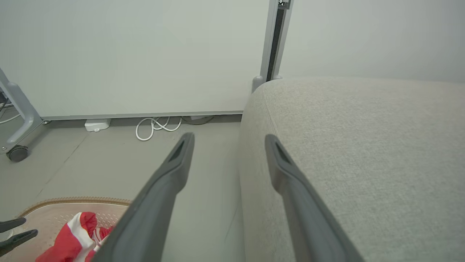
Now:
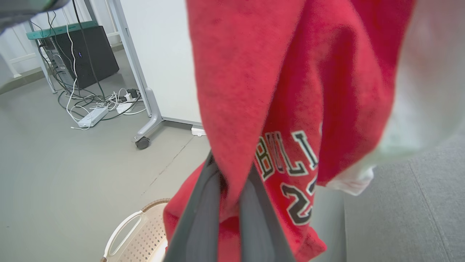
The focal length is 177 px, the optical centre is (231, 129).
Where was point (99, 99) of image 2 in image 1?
out of view
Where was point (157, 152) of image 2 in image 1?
[41, 160]
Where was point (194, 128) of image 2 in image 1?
[89, 123]
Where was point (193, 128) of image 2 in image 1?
[87, 124]
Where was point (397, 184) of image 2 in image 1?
[256, 119]
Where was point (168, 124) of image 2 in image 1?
[54, 126]
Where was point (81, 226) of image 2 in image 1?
out of view
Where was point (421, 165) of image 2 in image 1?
[272, 101]
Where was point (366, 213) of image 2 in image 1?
[244, 152]
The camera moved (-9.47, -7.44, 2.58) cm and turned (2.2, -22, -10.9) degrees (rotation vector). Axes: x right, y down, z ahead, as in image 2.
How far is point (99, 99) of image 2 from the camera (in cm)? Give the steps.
Same point in image 1: out of view, so can't triangulate
Estimated depth ≈ 133.1 cm
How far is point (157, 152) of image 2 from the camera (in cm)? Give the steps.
Same point in image 1: (41, 160)
Lens distortion: too large to triangulate
Estimated depth ≈ 82.6 cm
